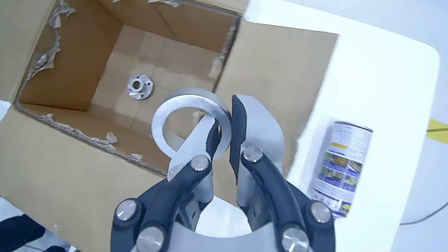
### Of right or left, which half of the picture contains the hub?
left

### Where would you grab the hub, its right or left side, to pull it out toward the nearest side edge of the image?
left

